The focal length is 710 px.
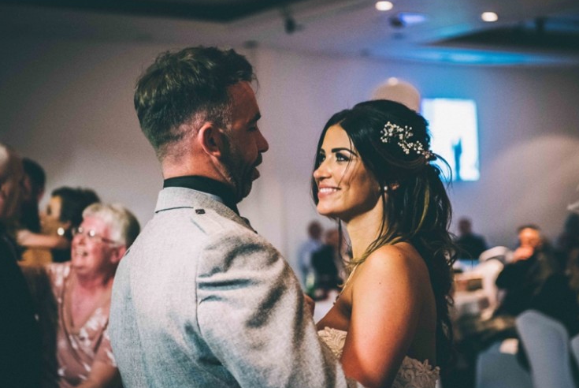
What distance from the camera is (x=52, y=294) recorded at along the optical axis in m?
2.79

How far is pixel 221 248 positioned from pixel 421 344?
660 mm

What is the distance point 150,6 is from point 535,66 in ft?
22.9

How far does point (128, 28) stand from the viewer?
7.93 metres

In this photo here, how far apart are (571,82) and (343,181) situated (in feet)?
37.8

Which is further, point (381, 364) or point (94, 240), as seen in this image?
point (94, 240)

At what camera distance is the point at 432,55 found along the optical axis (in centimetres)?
1026

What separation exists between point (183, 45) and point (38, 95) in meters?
1.80

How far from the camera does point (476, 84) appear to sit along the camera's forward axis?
444 inches

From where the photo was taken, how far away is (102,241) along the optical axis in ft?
9.19

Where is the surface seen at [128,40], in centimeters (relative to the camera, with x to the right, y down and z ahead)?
(-196, -187, 868)

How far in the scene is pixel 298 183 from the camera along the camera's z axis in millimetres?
9697

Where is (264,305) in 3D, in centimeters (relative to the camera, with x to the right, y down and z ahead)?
(-4, 19, 122)

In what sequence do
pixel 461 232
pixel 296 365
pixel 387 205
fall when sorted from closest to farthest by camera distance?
pixel 296 365, pixel 387 205, pixel 461 232

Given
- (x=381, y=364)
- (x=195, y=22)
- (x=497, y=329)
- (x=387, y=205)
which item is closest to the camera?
(x=381, y=364)

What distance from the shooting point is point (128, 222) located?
2861 mm

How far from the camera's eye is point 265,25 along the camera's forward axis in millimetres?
7922

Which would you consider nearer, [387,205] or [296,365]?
[296,365]

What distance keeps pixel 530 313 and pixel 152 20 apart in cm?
496

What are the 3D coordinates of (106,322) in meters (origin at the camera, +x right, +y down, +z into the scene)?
(-0.69, 0.48, 2.68)

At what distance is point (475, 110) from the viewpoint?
11.1 metres

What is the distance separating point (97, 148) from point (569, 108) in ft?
26.4

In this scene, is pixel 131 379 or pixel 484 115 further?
pixel 484 115
